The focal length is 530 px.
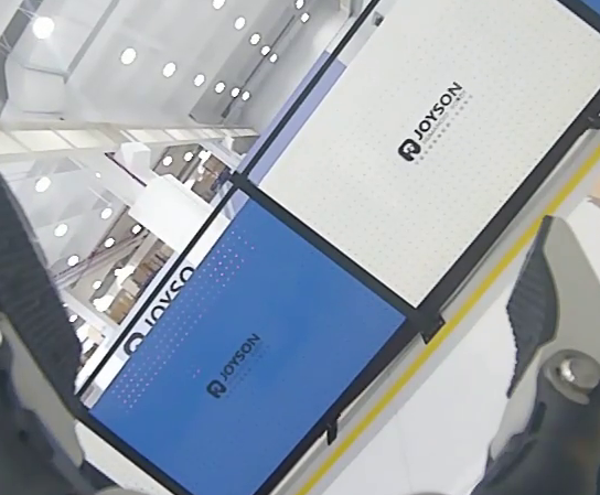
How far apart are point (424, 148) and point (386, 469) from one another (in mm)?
1303

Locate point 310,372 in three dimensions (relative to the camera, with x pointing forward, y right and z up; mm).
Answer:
(2561, 51, -584)

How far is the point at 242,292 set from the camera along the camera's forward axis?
2.48m

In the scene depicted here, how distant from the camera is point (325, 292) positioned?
2467mm

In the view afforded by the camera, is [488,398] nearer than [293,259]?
Yes

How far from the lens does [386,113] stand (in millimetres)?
2272

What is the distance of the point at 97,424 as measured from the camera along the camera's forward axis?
267.1 cm

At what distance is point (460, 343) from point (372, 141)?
91.6 cm

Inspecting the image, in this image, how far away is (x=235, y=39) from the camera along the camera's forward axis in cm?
1373.7

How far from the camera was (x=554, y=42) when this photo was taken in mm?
2167

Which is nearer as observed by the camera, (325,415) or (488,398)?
(488,398)

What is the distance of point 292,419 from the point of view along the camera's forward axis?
262.2 cm

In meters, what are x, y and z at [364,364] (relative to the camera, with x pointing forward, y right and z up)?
(2.544, 0.302, -0.542)

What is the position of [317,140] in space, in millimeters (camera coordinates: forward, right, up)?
(2312, 80, 474)

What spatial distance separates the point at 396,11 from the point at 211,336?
1690 mm

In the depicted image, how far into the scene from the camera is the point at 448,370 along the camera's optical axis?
213.2 cm

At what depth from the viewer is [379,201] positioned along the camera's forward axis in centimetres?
236.6

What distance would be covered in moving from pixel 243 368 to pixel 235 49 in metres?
12.83

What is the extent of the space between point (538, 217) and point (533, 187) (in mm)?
164

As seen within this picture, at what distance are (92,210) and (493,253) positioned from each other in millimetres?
11699
